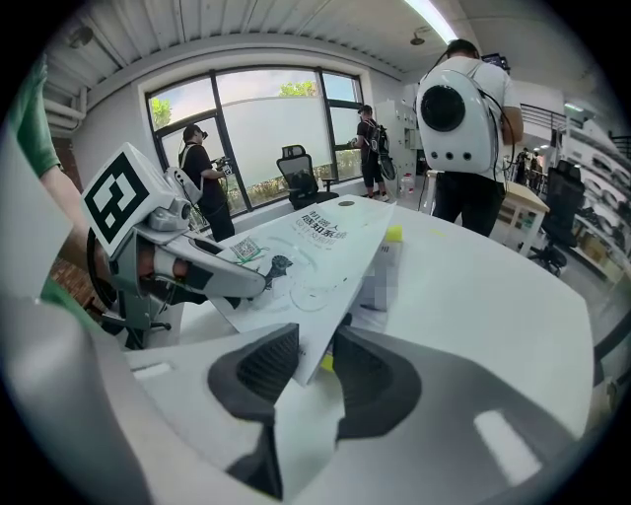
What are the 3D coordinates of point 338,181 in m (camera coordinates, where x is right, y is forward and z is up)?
(0.401, 2.674, 1.324)

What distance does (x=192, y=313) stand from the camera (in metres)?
0.207

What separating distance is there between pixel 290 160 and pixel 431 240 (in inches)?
77.29

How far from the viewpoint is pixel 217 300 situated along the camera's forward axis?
0.425 feet

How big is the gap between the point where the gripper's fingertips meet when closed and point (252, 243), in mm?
110

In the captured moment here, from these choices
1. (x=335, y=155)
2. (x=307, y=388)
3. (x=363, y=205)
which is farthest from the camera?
(x=335, y=155)

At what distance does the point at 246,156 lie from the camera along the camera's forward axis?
69.35 inches

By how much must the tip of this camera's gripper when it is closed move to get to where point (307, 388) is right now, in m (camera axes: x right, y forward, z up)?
(-0.003, 0.001, -0.074)

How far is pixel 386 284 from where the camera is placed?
172 millimetres

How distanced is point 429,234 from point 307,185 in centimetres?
191.2

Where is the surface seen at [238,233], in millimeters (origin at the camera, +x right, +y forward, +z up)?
(-1136, 1959, 254)

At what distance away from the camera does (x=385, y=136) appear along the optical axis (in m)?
1.844

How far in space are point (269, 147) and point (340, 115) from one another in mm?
1493

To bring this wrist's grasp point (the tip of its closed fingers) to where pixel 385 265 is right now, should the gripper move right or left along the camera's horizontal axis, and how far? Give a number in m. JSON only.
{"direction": "right", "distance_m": 0.103}

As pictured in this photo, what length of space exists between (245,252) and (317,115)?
9.471ft

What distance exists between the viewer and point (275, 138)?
1.845 metres

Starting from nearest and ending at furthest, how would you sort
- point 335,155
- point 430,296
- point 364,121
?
point 430,296
point 364,121
point 335,155

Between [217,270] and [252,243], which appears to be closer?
[217,270]

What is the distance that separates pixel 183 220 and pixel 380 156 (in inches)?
102.49

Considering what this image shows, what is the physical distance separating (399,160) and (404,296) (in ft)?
10.245

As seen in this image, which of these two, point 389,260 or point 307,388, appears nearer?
point 307,388

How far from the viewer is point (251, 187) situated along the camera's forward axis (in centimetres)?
199.7

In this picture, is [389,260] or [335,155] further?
[335,155]

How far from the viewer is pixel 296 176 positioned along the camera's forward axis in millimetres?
1826

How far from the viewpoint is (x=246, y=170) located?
6.048 feet

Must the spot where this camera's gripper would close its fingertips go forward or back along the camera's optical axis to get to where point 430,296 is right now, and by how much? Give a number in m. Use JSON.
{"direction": "forward", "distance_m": 0.054}

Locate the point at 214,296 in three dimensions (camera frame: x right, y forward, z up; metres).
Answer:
(-0.102, 0.126, -0.045)
